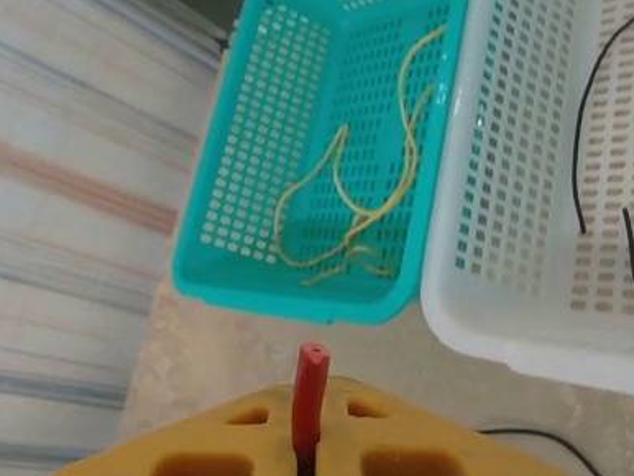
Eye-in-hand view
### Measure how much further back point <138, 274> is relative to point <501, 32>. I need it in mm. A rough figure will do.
391 mm

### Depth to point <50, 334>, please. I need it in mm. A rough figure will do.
737 mm

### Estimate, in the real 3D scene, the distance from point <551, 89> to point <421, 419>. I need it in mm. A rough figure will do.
415 mm

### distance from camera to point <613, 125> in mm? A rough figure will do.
436 mm

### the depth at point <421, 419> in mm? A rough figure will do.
82 mm

